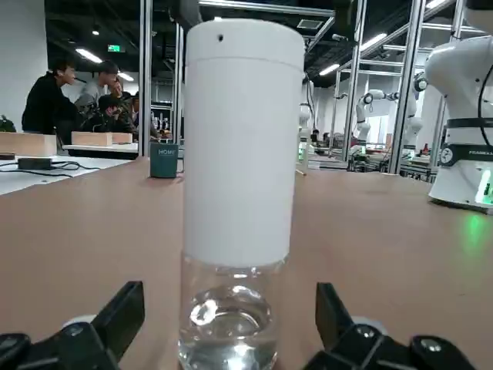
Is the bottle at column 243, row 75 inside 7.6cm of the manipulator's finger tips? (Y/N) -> N
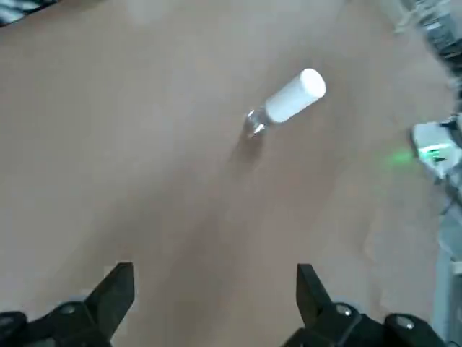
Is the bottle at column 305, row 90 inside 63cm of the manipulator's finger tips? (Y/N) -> Y
